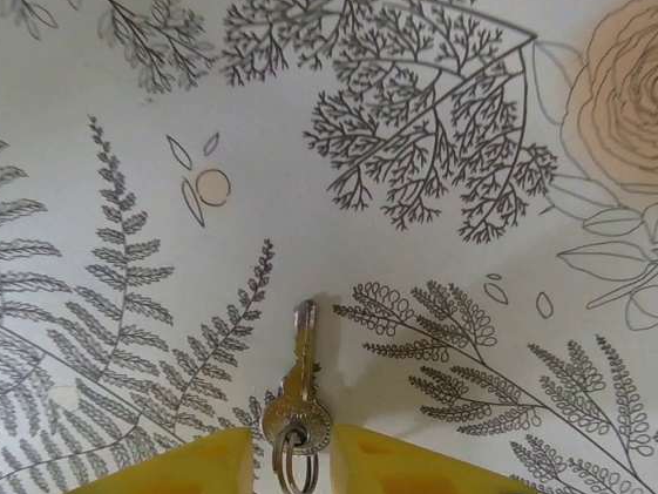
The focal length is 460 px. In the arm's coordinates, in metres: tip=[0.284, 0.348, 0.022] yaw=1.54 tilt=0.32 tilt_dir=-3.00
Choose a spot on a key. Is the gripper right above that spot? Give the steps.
Key: pixel (297, 405)
Where the gripper would land: (292, 435)
Gap right in the image ~ 0.002 m
Gap up in the image ~ 0.007 m
Image right, in the arm's axes = (cos(yaw), sin(yaw)) = (cos(1.54), sin(1.54)) = (0.031, 1.000)
Image up, in the arm's axes = (-sin(yaw), cos(yaw)) = (-1.000, 0.031)
Move = gap right * image right + gap up * image up = 0.002 * (0.031, 1.000) + 0.007 * (-1.000, 0.031) = (-0.007, 0.002) m
Goal = tip + move = (0.284, 0.348) + (-0.007, 0.002) = (0.277, 0.350) m
Length of the move = sqrt((-0.007)**2 + 0.002**2) = 0.007 m
Lined up (within 0.02 m)? 0.007 < 0.02, so yes
